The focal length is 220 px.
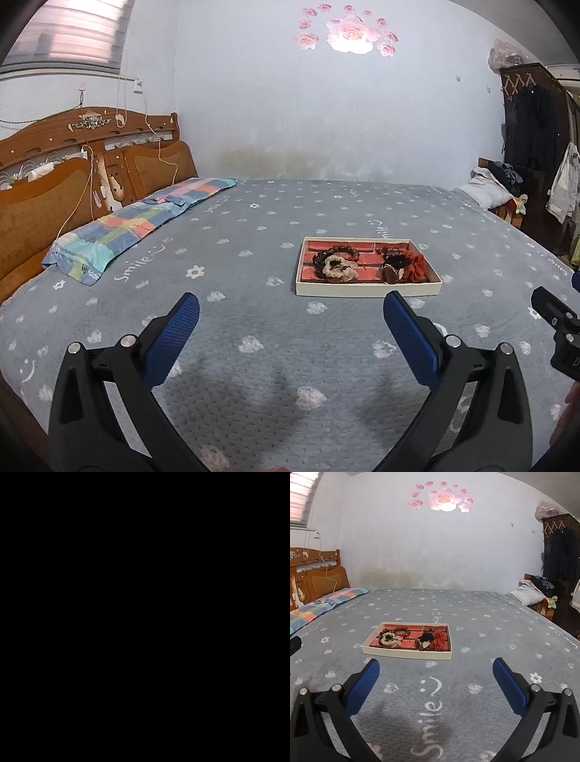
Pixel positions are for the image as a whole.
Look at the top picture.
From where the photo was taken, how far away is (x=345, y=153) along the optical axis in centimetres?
161.9

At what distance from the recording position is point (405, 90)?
1.356 m

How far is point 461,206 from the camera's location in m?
1.086

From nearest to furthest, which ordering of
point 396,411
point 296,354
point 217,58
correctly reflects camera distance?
point 396,411, point 296,354, point 217,58

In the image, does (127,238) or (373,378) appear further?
(127,238)

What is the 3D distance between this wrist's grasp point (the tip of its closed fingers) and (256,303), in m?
0.331

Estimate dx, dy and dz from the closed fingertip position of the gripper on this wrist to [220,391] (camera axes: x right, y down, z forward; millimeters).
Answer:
(-93, 182, 107)

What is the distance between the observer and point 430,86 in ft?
4.253

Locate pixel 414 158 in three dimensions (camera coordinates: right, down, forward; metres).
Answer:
(1.018, -0.600, 1.556)

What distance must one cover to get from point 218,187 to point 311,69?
1.140 metres

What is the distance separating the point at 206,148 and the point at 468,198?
211.0cm

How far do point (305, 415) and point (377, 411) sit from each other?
92 millimetres

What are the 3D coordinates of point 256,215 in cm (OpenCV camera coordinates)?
(-14.1, -7.3, 96.4)

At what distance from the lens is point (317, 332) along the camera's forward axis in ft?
1.172

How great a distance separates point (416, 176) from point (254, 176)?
1.349 meters

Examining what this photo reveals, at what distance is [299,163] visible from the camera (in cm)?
168.7

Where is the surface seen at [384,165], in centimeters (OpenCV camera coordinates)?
(75.2, -52.7, 161.5)

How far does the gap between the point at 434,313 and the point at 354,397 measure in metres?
0.249

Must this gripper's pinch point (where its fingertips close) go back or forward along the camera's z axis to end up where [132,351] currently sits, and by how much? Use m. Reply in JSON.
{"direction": "back", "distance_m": 0.071}

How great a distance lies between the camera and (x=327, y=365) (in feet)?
0.940

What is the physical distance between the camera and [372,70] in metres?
1.335

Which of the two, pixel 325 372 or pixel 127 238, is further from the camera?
pixel 127 238

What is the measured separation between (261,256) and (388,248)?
1.257ft

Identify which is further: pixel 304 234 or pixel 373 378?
pixel 304 234

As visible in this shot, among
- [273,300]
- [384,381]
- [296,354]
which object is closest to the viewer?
[384,381]

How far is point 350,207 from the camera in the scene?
105.5 centimetres

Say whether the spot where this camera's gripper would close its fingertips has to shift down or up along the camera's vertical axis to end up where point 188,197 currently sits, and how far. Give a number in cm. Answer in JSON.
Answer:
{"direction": "up", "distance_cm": 21.8}
